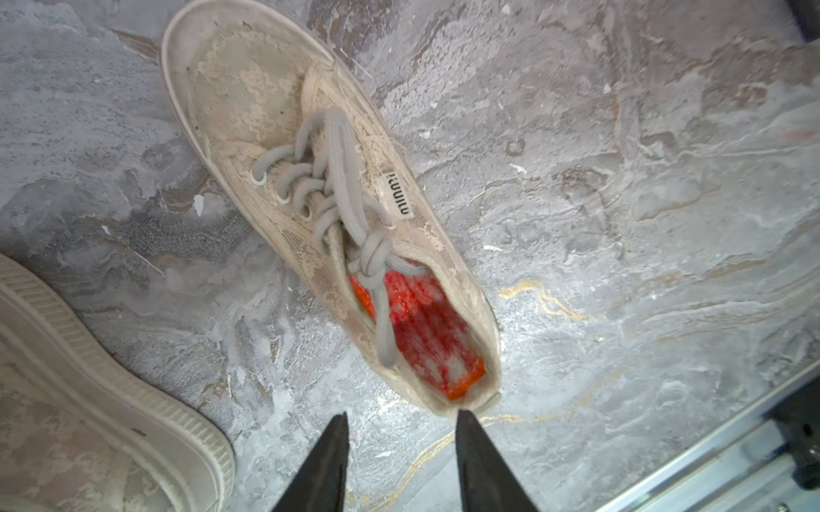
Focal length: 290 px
The sideways direction that takes the gripper toward the beige sneaker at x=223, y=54 is left.
For the shoe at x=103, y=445 to get to the red-orange insole, it must be dragged across the image to the right.
The shoe is the target; the vertical direction the red-orange insole needs to travel in the image is down.
The red-orange insole is the target; the vertical direction the beige sneaker needs to travel in the image is down.
